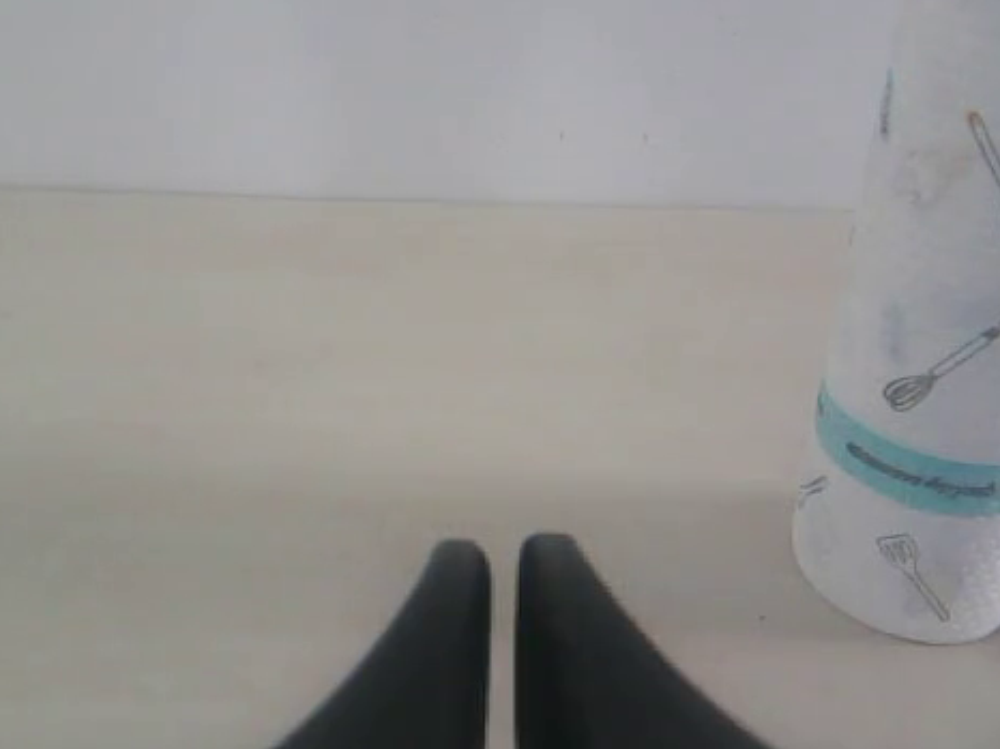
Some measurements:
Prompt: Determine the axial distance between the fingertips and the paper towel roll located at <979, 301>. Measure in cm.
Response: Close to 19.1 cm.

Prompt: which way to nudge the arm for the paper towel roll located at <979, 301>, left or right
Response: I'm going with right.

